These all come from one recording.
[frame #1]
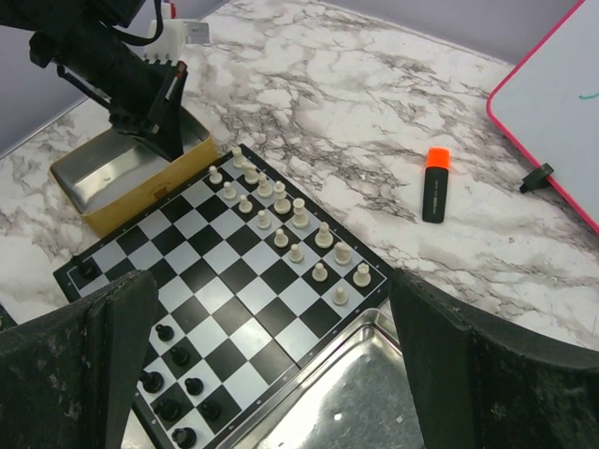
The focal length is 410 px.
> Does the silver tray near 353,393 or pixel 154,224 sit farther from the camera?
Pixel 154,224
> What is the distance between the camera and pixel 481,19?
24.4 in
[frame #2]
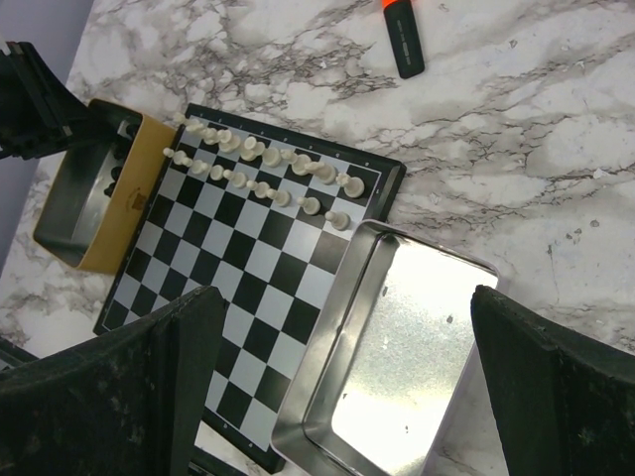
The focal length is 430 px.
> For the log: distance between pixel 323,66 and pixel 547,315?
12.4 in
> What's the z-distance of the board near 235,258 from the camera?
16.7 in
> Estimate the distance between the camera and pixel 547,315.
11.4 in
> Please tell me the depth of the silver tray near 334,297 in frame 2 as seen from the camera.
13.8 in
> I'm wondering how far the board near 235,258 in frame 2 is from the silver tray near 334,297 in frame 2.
4.8 in
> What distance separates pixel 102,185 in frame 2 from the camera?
22.6 in
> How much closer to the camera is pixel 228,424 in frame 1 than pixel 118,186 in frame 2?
5.0 in
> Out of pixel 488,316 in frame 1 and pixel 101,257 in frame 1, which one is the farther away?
Pixel 101,257 in frame 1
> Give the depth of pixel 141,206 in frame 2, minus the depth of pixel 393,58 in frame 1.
-5.6 in
